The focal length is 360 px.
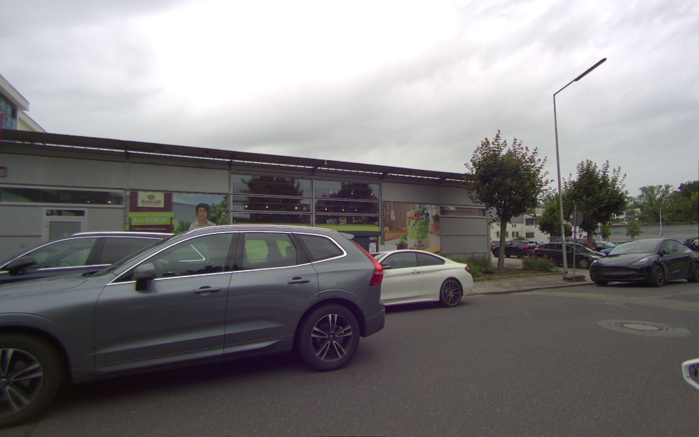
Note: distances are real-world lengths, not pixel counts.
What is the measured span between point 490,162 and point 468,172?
1.16 m

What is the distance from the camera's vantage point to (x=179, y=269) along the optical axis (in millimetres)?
3317

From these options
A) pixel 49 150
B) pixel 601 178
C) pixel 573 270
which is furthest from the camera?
pixel 601 178

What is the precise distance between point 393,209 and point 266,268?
1535 cm

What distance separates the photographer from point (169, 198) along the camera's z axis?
1421 centimetres

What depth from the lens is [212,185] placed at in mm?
15045

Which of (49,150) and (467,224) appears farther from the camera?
(467,224)

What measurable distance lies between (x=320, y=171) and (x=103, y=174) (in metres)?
8.69

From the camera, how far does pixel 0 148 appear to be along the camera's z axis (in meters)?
12.1

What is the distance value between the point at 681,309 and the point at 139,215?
53.1 feet

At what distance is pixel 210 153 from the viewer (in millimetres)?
14698

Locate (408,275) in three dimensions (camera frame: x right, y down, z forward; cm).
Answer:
(127, 117, 806)

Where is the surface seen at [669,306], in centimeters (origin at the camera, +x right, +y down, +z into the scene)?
(670, 173, 757)

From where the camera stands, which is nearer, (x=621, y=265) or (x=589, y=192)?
(x=621, y=265)

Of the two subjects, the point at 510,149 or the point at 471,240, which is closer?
the point at 510,149

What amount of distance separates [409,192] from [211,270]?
16.4m

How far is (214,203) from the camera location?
15.0 metres

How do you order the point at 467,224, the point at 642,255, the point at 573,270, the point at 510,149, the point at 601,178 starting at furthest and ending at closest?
the point at 601,178 → the point at 467,224 → the point at 510,149 → the point at 573,270 → the point at 642,255

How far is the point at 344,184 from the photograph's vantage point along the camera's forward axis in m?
21.3

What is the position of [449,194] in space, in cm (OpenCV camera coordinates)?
(565, -147, 2075)

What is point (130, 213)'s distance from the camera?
44.6 feet

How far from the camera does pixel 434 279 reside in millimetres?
8362

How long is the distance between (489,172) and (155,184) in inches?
585
